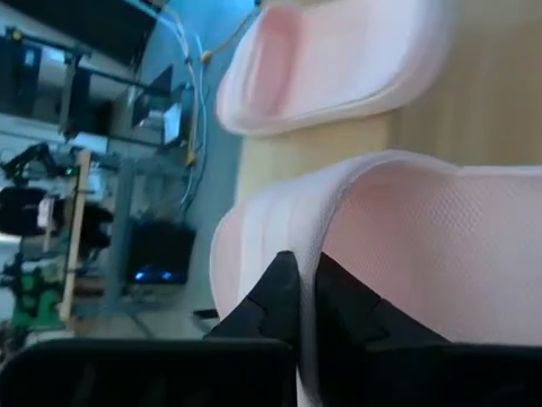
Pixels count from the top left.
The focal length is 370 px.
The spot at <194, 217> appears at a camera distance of 10.1 feet.
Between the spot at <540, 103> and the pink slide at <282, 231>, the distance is 1.0 feet.
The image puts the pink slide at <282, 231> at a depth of 0.3 feet.
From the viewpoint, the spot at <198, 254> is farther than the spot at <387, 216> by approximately 9.1 feet.
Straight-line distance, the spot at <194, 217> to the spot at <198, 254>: 1.1 feet.
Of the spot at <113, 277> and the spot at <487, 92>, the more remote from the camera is the spot at <113, 277>.
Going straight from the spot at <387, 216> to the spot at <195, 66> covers 12.0 feet.
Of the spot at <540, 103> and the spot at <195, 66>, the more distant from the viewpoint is the spot at <195, 66>.
